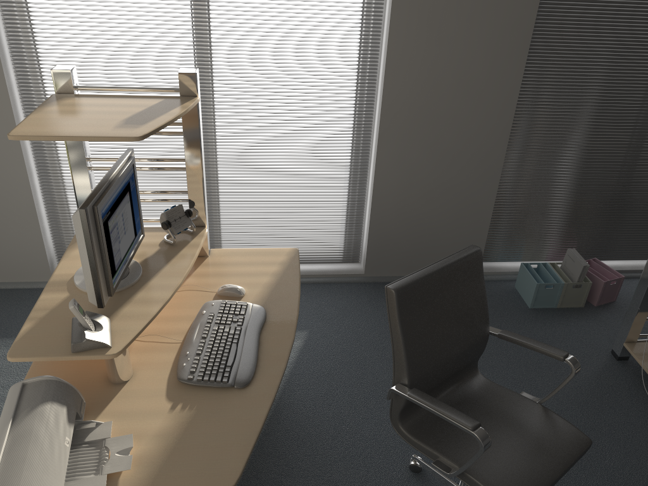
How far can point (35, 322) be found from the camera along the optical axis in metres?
1.88

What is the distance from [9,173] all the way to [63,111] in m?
1.48

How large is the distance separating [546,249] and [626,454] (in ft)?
5.20

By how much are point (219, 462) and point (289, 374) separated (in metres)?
1.37

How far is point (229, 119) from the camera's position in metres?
3.20

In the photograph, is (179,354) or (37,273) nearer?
(179,354)

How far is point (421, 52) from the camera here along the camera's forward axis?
3063 millimetres

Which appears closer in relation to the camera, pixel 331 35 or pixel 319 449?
pixel 319 449

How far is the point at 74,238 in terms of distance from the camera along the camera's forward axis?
7.75ft

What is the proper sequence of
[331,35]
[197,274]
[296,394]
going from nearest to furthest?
1. [197,274]
2. [296,394]
3. [331,35]

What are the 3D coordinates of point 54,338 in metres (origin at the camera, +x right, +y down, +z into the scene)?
(-0.87, 0.31, 1.82)

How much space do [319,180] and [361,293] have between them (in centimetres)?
79

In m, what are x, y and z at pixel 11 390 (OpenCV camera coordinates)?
(-0.91, 0.43, 1.64)

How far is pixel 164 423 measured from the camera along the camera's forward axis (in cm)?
174

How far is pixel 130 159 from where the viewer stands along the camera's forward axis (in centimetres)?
209

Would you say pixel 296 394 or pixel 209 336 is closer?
pixel 209 336

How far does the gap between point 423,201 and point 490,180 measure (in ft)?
1.41

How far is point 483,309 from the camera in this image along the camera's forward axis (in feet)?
7.17

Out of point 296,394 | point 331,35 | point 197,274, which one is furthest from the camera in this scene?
point 331,35

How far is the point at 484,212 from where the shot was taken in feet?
11.9

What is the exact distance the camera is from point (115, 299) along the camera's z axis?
6.59 feet

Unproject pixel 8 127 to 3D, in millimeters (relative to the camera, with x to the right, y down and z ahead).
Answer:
(-1712, -627, 3045)

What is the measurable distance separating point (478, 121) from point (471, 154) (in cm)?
21
